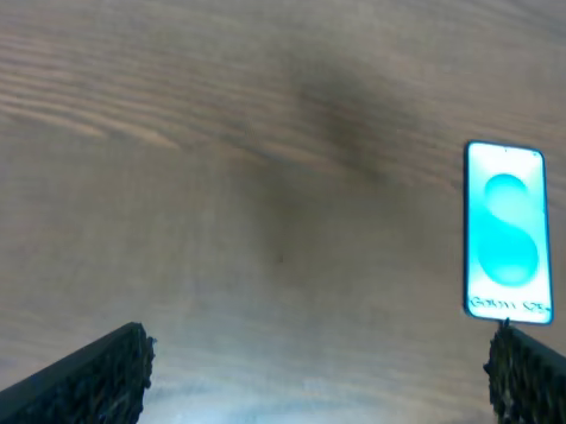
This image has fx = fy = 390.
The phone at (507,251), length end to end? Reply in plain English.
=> The span of the phone at (507,251) along its longest direction is 153 mm.
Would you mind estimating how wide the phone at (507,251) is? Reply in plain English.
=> Measured across, the phone at (507,251) comes to 74 mm.
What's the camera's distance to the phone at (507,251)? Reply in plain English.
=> The z-distance from the camera to the phone at (507,251) is 331 mm.
